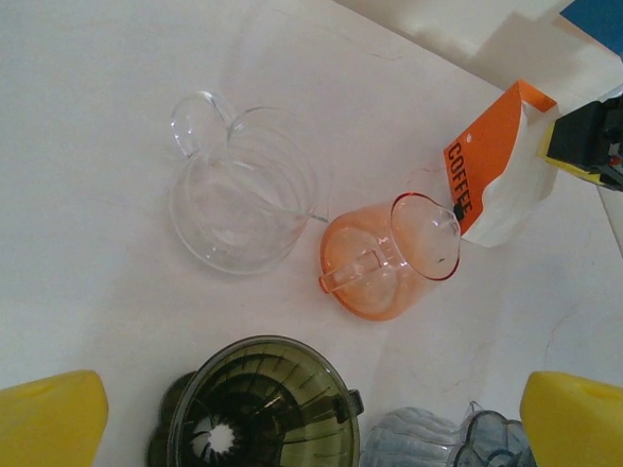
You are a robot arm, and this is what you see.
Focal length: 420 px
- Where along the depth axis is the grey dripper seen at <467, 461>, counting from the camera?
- 24.6 centimetres.
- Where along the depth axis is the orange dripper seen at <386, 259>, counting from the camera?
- 31.3 centimetres.
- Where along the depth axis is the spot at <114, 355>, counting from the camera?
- 25.9 centimetres.
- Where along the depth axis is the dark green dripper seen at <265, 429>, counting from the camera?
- 26.7 centimetres.
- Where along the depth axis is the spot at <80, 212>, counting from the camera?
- 28.2 centimetres.
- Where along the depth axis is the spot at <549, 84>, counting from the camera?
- 75.3 centimetres.
